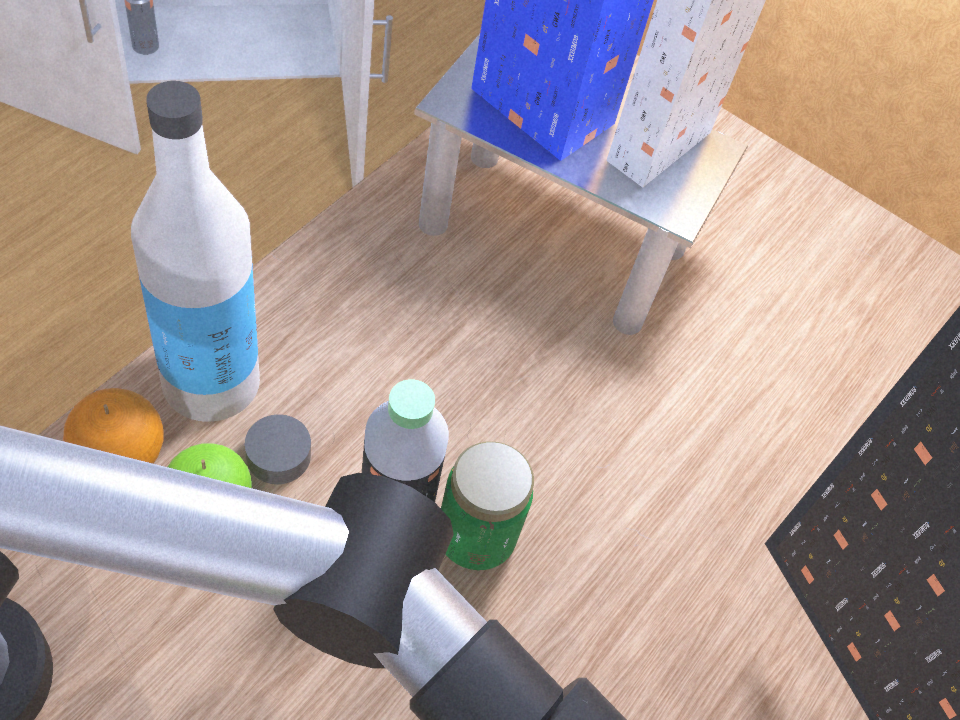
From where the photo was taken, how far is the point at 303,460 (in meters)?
0.835

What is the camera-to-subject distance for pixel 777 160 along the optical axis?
1106 millimetres

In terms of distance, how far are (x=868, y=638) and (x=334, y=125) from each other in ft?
5.740

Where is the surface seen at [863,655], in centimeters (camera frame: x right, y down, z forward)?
(24.1, 18.6, 70.3)

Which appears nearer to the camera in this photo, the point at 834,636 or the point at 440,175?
the point at 834,636

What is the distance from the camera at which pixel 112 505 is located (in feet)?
1.857

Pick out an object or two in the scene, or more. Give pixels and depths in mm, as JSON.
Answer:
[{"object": "bottle", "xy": [407, 438], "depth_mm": 737}]

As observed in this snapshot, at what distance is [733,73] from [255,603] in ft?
1.745

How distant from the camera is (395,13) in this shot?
243.8 centimetres

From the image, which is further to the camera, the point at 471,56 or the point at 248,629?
the point at 471,56

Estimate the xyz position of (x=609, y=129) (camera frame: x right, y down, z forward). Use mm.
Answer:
(104, -186, 902)

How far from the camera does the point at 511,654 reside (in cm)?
61.8

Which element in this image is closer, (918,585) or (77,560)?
(77,560)

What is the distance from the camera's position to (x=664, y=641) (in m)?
0.815

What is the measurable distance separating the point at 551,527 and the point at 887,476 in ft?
0.951

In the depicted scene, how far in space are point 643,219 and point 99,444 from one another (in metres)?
0.431

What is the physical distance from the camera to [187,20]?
2333mm

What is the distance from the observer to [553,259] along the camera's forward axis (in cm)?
100.0
